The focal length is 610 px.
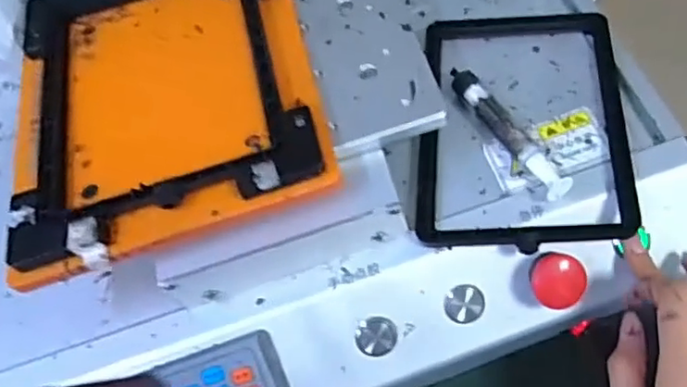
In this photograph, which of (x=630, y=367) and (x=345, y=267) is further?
(x=345, y=267)

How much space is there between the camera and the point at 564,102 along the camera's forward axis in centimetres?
35.3

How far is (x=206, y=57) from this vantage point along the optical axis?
37.1 centimetres

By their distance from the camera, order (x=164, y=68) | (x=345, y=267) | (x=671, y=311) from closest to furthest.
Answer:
(x=671, y=311) → (x=345, y=267) → (x=164, y=68)

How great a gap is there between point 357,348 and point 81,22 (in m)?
0.26

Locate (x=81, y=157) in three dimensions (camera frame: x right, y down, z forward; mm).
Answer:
(-127, -18, 351)

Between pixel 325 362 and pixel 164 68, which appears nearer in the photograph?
pixel 325 362

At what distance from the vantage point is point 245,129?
13.21 inches

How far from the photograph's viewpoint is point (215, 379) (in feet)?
1.10

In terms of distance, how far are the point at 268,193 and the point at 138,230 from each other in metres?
0.06

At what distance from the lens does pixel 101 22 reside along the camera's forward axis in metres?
0.41

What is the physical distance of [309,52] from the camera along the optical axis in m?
0.36

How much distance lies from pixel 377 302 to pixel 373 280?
1.2 cm

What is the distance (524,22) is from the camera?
39.2cm

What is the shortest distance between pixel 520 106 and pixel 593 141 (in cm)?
5.0

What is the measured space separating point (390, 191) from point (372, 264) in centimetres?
4.2

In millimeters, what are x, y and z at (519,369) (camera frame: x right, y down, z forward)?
(117, 117, 394)

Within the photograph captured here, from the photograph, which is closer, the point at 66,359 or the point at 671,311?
the point at 671,311

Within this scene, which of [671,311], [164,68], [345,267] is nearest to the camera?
[671,311]

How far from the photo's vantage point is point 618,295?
31.9cm

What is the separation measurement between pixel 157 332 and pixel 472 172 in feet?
0.60

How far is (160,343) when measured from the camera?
13.45 inches

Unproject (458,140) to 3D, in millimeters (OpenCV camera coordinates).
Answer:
(69, -31, 358)
